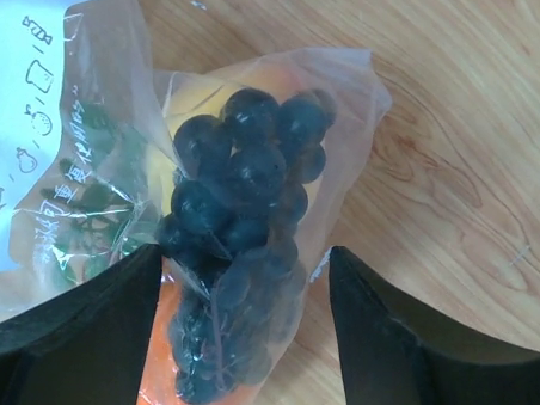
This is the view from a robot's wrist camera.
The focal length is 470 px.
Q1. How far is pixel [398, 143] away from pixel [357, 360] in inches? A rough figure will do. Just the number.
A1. 6

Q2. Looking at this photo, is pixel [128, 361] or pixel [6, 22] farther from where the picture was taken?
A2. pixel [6, 22]

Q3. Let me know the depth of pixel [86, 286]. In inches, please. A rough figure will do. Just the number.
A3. 4

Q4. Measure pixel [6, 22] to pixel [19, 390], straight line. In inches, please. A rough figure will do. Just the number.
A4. 6

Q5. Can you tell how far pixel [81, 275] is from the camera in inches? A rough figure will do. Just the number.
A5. 8

